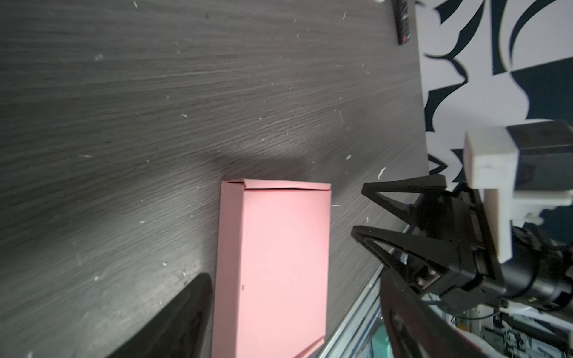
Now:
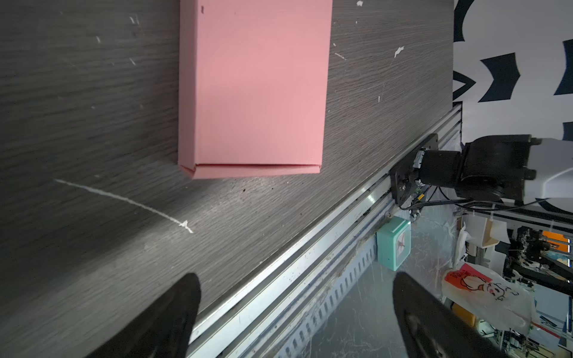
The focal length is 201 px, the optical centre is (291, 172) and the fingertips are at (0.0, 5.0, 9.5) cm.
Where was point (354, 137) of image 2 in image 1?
[348, 262]
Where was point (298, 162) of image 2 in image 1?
[309, 344]
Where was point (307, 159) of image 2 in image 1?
[315, 336]
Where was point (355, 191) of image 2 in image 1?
[352, 307]
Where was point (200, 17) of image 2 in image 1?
[242, 292]
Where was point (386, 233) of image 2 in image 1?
[380, 341]
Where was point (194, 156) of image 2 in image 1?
out of view
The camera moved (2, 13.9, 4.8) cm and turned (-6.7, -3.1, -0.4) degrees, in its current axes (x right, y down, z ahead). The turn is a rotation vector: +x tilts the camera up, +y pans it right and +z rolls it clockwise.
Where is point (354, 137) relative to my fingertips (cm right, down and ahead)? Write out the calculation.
In image 1: (348, 262)
Lens distortion: small, but non-square pixels can throw off triangulation
Estimated depth ≈ 27.0 cm
Right of the camera ≈ 8.4 cm
Down from the camera ≈ -4.4 cm
Offset = (right, down, depth) − fingertips = (8.4, -4.4, 27.0) − (0.0, 5.0, 9.5) = (8.4, -9.4, 17.5) cm
Between the fingers? no
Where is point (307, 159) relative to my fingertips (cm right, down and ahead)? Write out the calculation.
In image 1: (315, 336)
Lens distortion: small
With the camera's turn undone = (315, 336) rotated by (6.7, 3.1, 0.4) degrees = (323, 301)
Disparity in y = 301 − 159 = 142 px
Pixels from centre = 301 − 172 = 129 px
Depth = (focal length × move down − pixels from centre × move ahead) ÷ disparity = (201 × 13.9 − 129 × 4.8) ÷ 142 = (2793.9 − 619.2) ÷ 142 = 2174.7 ÷ 142 = 15.3 cm
Right of the camera = (x − centre x) × depth ÷ focal length = (307 − 291) × 15.3 ÷ 201 = 1.2 cm
Down from the camera = (y − centre y) × depth ÷ focal length = (159 − 172) × 15.3 ÷ 201 = -1.0 cm
Offset = (right, down, depth) − fingertips = (1.2, -1.0, 15.3) − (0.0, 5.0, 9.5) = (1.2, -6.0, 5.8) cm
Between the fingers? no
